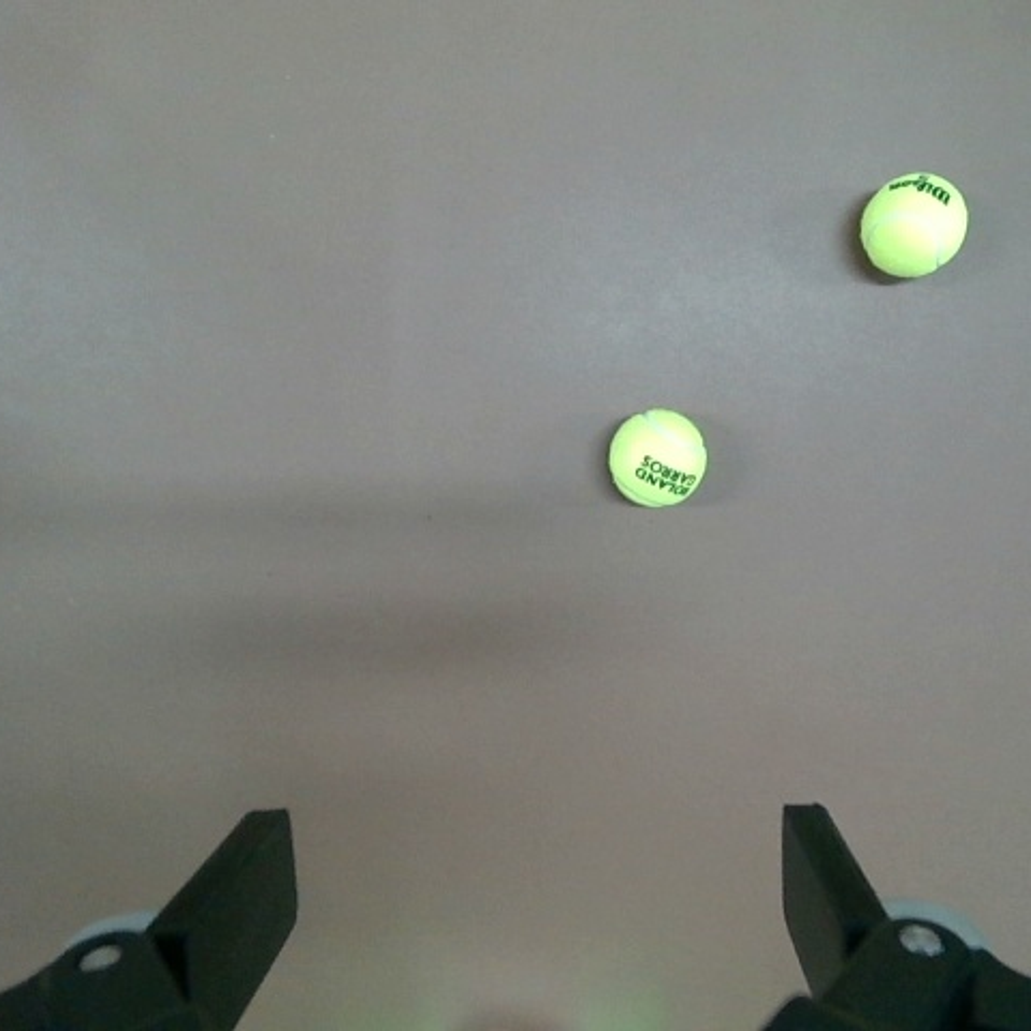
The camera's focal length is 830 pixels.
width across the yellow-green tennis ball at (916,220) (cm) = 6.9
